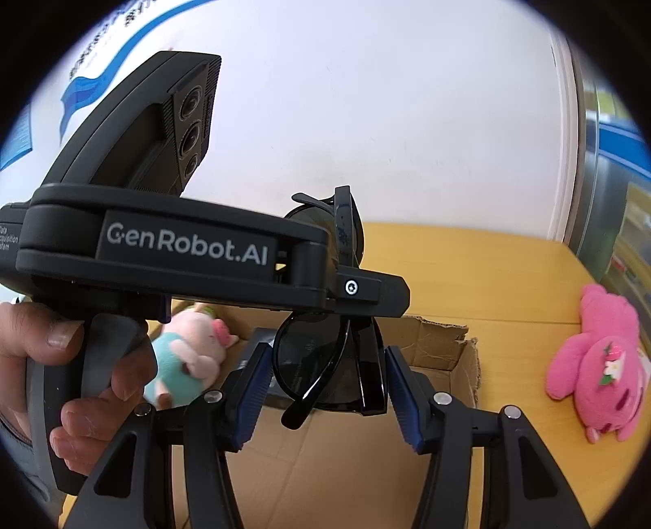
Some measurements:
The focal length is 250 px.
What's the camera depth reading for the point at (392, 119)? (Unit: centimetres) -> 53.9 cm
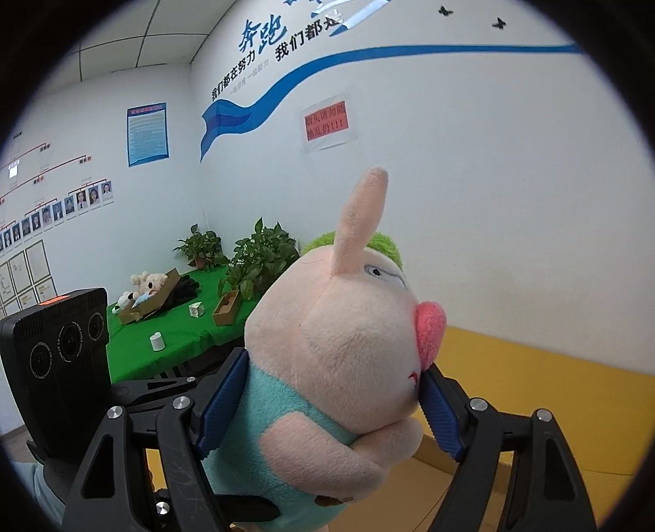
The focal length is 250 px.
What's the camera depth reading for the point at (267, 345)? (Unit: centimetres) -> 10.0 cm
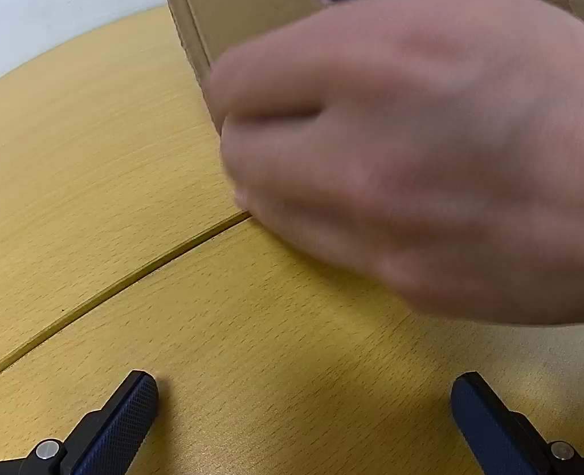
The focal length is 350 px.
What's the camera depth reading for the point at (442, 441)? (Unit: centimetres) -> 9.2 cm
